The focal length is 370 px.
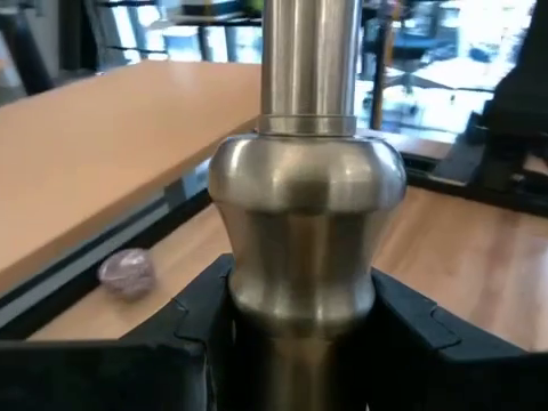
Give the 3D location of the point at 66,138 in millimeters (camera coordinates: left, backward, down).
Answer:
(419, -716, -135)

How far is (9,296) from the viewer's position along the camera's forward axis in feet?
1.367

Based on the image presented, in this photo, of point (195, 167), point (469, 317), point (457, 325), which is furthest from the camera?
point (195, 167)

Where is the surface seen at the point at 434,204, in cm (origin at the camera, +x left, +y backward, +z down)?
(-24.6, -58.6, -0.1)

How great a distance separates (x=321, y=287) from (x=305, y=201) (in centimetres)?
1.8

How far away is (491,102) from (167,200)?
474 mm

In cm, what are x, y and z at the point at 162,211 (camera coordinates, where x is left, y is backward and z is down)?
(17.4, -56.4, 1.0)

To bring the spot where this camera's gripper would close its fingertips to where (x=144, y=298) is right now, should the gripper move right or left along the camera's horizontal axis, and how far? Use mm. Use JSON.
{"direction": "left", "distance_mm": 162}

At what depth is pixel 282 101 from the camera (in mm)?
70

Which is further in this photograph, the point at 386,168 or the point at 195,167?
the point at 195,167

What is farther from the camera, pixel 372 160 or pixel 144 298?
pixel 144 298

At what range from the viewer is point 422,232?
528mm

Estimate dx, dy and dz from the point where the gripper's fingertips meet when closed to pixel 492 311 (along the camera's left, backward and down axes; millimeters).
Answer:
(-228, -294, 92)

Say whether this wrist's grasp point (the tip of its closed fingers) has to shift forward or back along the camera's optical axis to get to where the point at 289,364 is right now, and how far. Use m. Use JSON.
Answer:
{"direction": "back", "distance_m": 0.037}

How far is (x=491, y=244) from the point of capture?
1.630ft

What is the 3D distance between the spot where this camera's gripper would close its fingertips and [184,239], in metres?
0.456

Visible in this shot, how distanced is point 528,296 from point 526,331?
0.054 metres

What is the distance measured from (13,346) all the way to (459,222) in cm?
58.6

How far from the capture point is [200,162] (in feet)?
2.084

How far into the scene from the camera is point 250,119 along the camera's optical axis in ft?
2.403

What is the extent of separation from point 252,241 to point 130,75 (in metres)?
1.215

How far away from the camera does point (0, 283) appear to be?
1.292 feet

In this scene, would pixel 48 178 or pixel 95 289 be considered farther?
pixel 48 178

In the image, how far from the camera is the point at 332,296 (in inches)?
2.83

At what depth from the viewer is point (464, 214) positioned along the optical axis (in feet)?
1.838

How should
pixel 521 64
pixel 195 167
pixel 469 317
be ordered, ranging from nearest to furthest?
pixel 469 317
pixel 521 64
pixel 195 167
